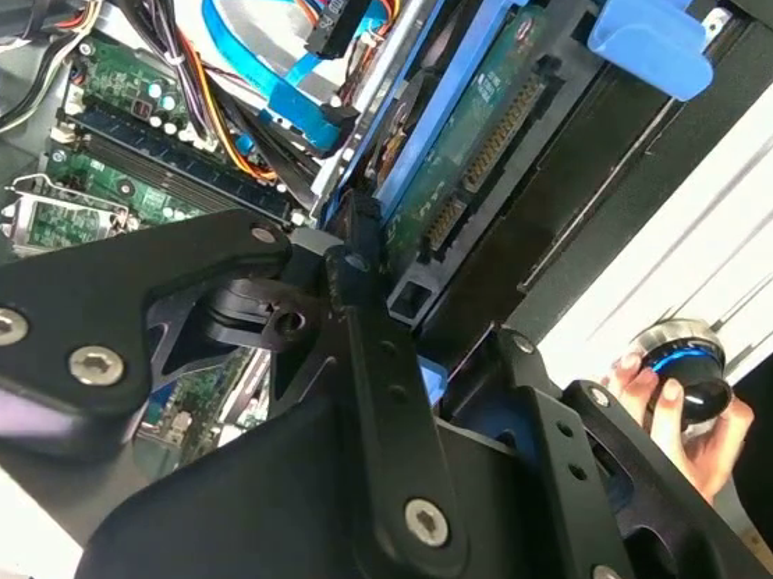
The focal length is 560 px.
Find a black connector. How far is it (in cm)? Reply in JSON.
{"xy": [343, 14], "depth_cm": 15.0}
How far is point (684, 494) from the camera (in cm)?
9.5
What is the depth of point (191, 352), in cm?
9.9
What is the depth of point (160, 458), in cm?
41.9
